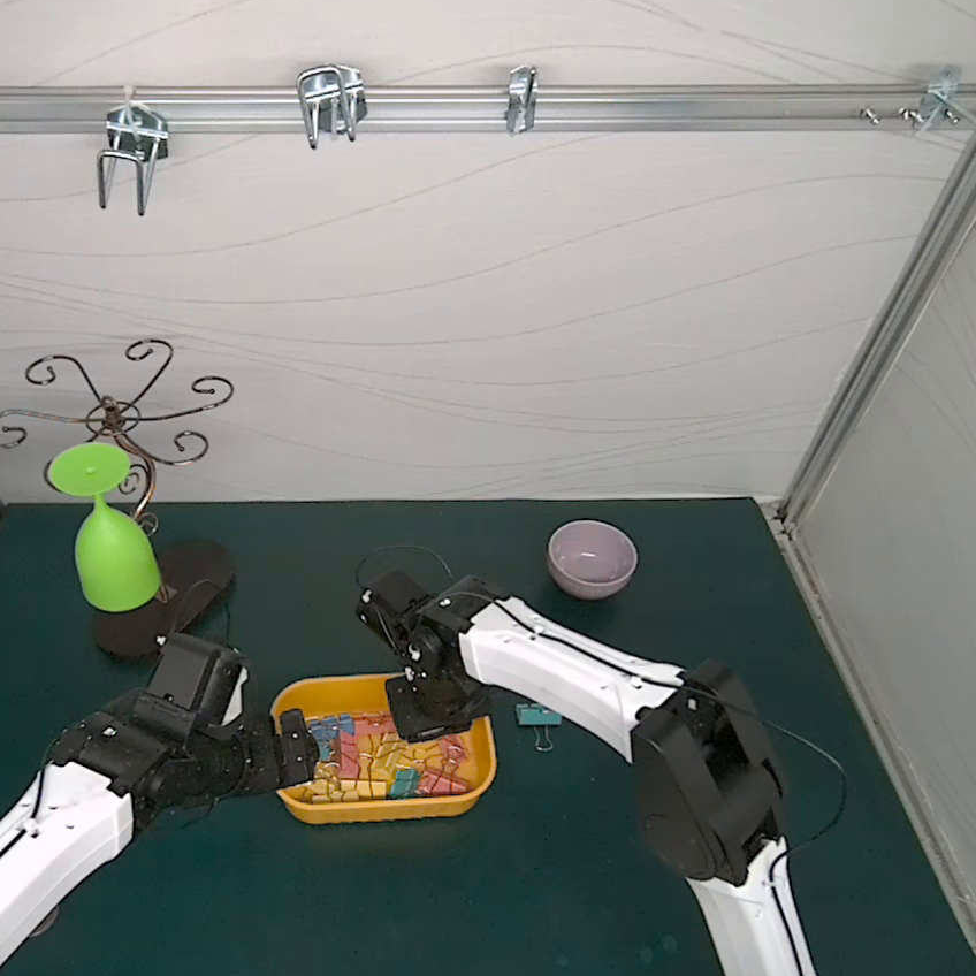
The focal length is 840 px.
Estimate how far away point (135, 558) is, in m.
0.875
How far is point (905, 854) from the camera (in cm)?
92.4
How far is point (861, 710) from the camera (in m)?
1.055
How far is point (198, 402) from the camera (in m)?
0.891
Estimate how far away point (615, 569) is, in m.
1.120
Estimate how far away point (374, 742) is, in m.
0.986
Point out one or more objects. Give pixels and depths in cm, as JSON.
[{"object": "green plastic wine glass", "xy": [119, 569], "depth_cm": 87.0}, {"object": "purple ceramic bowl", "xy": [591, 558], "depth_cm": 114.7}, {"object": "black metal cup stand", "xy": [193, 576], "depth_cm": 113.9}]
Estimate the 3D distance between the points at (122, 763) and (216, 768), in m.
0.128
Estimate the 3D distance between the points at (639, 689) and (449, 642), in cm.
16.9
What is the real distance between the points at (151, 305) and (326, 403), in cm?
25.2
